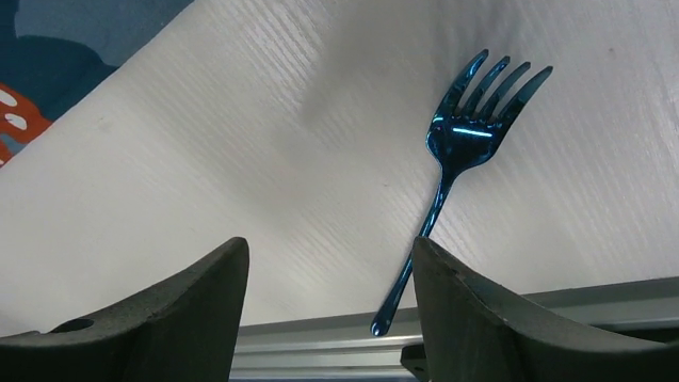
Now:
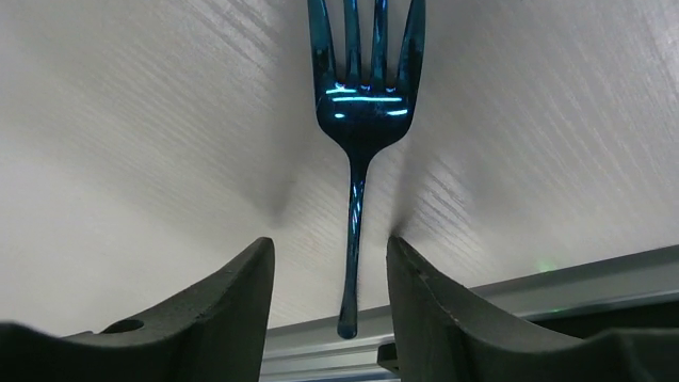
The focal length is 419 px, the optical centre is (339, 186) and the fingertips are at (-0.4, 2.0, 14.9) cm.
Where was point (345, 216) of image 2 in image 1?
[418, 221]
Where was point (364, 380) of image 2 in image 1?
out of view
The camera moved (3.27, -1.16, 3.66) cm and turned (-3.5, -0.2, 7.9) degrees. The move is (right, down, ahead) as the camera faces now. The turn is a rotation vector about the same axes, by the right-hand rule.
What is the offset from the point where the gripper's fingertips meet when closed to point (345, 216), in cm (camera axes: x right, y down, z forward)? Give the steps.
Same point in image 1: (418, 221)
Lens distortion: small
Without the rotation = (418, 221) rotated by (3.5, 0.2, -7.9) degrees = (422, 184)
Disparity in x = 422 - 345 = 77 px
Pixels from centre = 422 - 339 = 83 px
Depth = (focal length * move right - pixels from centre * move ahead) / disparity = (419 * 3.27 - 83 * 3.66) / 77 = (1370.13 - 303.78) / 77 = 1066.35 / 77 = 13.8 cm
Right of the camera = (x - centre x) * depth / focal length = (345 - 339) * 13.8 / 419 = 0.2 cm
Down from the camera = (y - centre y) * depth / focal length = (216 - 186) * 13.8 / 419 = 1.0 cm
Offset = (right, down, depth) - fingertips = (0.2, 1.0, 13.8) - (-0.4, 2.0, 14.9) = (0.6, -1.0, -1.1) cm
Would the fingertips close on that exact spot? maybe
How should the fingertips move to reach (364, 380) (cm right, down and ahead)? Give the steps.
Same point in image 1: out of view, so can't triangulate
Estimated depth ~ 30.7 cm
Right of the camera = (x - centre x) * depth / focal length = (364 - 339) * 30.7 / 419 = 1.8 cm
Down from the camera = (y - centre y) * depth / focal length = (380 - 186) * 30.7 / 419 = 14.2 cm
Offset = (right, down, depth) - fingertips = (1.8, 14.2, 30.7) - (-0.4, 2.0, 14.9) = (2.2, 12.2, 15.8) cm
Would the fingertips close on that exact spot? no
